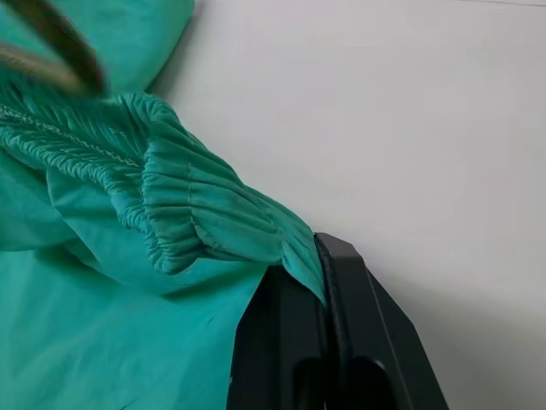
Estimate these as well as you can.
1. I need to know which is nearer the camera, pixel 127,350 or pixel 82,270.
Pixel 127,350
2. Can you tell how far pixel 167,270 is from the camera? In centimetres, please. A rough figure will do.
7 centimeters
3. Distance, pixel 203,33 to pixel 133,29? In centimetres, please. A rough figure will do.
7 centimeters
4. Tell me if pixel 124,211 is farther away than pixel 238,370.
Yep
5. How far is pixel 203,33 from where the picture was taken? In centimetres, please. A rough figure will do.
29 centimeters
6. Give me the direct distance from pixel 124,211 to pixel 127,350. In centimetres, please. A rough figure will do.
10 centimeters
7. Does the gap between the lens and pixel 133,29 exceed 50 centimeters?
Nope
